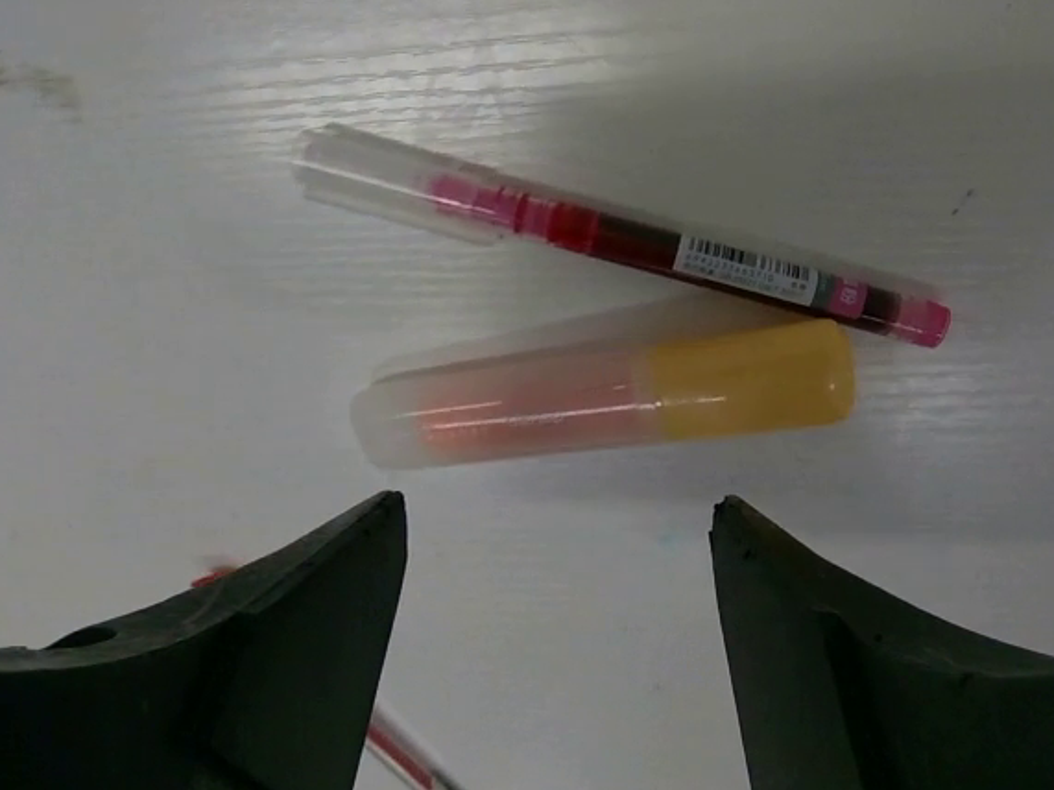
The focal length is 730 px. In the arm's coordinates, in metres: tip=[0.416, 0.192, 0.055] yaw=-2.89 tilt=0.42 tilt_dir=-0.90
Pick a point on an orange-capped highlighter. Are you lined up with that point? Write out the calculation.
Orange-capped highlighter: pixel (779, 377)
Where the gripper would land: (579, 451)
Offset right in the picture ≈ 0.042 m
Offset up in the picture ≈ 0.024 m
Picture right, in the arm's axes = (cos(yaw), sin(yaw)) = (cos(-2.89), sin(-2.89)) = (-0.969, -0.249)
Picture up, in the arm's axes = (-sin(yaw), cos(yaw)) = (0.249, -0.969)
Move = offset right * picture right + offset up * picture up = 0.042 * (-0.969, -0.249) + 0.024 * (0.249, -0.969) = (-0.035, -0.034) m
New position = tip + move = (0.416, 0.192) + (-0.035, -0.034) = (0.381, 0.158) m
Distance to move = sqrt((-0.035)^2 + (-0.034)^2) = 0.049 m
Lined up (within 0.02 m)? 0.049 >= 0.02, so no
